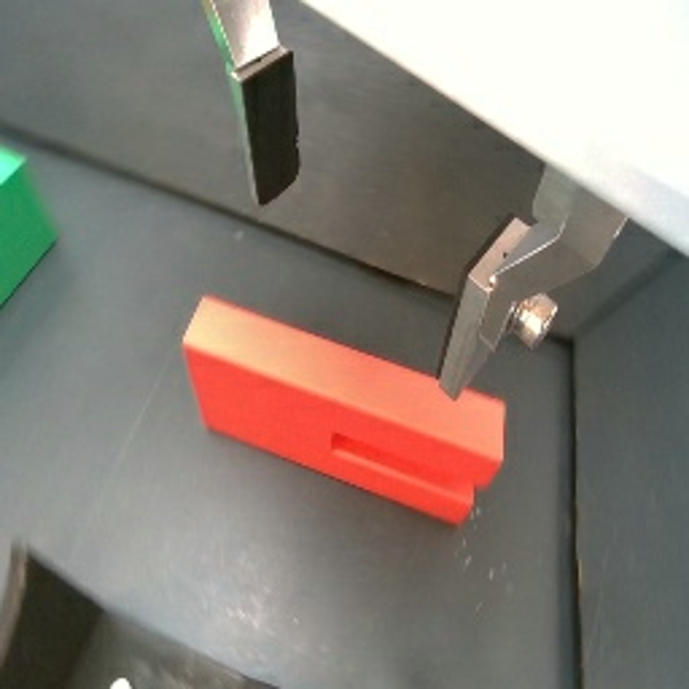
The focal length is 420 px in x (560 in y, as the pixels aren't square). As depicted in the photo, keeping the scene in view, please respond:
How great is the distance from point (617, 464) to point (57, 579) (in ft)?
0.88

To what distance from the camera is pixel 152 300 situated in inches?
11.21

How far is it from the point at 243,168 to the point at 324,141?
0.206 feet

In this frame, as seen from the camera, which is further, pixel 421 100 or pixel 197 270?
pixel 197 270

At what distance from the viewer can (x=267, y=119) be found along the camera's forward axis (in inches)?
5.23

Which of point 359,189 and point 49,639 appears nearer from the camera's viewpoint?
point 49,639

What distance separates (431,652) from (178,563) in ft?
0.42

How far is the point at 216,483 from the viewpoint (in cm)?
23.2

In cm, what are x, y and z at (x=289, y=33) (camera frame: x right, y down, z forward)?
(-3.3, -16.2, 29.0)

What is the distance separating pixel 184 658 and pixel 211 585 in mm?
27

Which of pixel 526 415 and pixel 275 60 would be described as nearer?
pixel 275 60

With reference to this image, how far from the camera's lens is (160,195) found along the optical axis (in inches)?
13.04

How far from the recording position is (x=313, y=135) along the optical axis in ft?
0.97

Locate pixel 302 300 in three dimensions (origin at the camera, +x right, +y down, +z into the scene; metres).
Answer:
(-0.024, -0.023, 0.294)

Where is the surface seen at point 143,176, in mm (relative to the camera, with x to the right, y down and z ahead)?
(-152, -100, 329)

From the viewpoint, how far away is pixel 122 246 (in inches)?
11.98

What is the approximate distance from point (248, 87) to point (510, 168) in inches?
8.16

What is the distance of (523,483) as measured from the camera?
0.802ft

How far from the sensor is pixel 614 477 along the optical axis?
0.733ft

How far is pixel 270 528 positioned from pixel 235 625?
3.8cm

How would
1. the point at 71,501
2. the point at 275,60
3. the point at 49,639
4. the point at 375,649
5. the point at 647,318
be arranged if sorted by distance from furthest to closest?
the point at 647,318 → the point at 71,501 → the point at 375,649 → the point at 49,639 → the point at 275,60

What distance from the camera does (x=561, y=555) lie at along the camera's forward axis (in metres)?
0.23

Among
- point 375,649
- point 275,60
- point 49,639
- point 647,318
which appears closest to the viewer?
point 275,60
